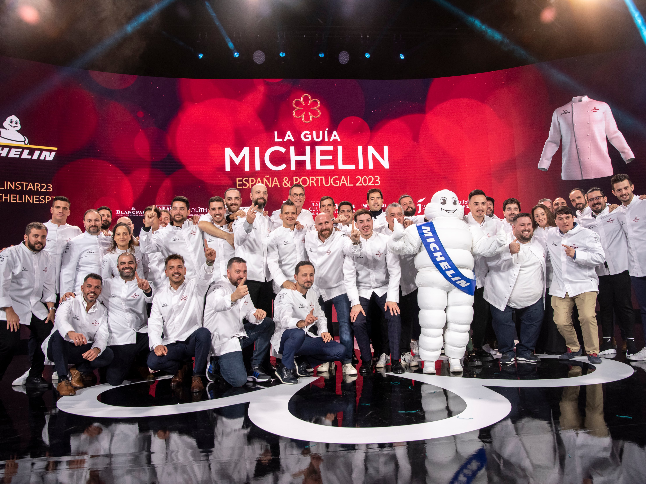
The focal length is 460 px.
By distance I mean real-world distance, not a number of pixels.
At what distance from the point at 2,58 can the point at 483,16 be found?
7253mm

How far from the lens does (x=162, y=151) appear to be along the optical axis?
7129mm

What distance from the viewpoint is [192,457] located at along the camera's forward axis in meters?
2.28

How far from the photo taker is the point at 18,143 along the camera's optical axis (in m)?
6.50

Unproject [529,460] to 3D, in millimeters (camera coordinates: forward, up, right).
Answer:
(2059, -997, 942)

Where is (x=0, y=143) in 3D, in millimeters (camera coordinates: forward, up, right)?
(6436, 1368, -4475)

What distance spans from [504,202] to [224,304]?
3148 millimetres

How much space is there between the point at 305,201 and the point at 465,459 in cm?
553

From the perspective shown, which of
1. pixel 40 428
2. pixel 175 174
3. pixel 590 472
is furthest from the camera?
pixel 175 174

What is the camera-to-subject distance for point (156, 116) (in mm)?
7151

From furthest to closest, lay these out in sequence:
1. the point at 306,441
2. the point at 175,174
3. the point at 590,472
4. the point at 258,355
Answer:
1. the point at 175,174
2. the point at 258,355
3. the point at 306,441
4. the point at 590,472

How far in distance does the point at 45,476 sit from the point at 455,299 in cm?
294

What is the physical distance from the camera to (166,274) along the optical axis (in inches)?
160

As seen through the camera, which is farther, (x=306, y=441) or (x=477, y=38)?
(x=477, y=38)

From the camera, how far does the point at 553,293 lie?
13.6 ft

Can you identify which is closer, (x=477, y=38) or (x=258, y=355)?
(x=258, y=355)

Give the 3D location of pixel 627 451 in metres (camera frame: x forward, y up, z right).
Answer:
(2.12, -0.99, 1.44)

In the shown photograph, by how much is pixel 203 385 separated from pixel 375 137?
16.2ft

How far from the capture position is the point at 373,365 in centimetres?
421

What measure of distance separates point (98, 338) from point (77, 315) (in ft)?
0.90

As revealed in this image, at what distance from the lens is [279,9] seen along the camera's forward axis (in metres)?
7.19

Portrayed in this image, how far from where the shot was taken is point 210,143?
7238mm
